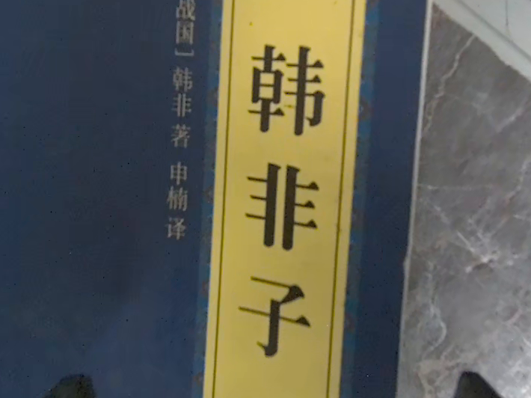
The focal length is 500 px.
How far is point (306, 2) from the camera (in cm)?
9.9
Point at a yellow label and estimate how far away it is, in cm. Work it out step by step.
Pixel: (292, 35)
Opposite edges: (213, 195), (351, 203)
Size in pixels = √((351 - 213)² + (203 - 195)²) = 138 px
Physical size ≈ 3.0 cm
Depth = focal length · physical size / size in pixels = 500 · 3.0 / 138 = 10.9 cm
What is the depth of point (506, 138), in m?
0.11
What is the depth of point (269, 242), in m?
0.10
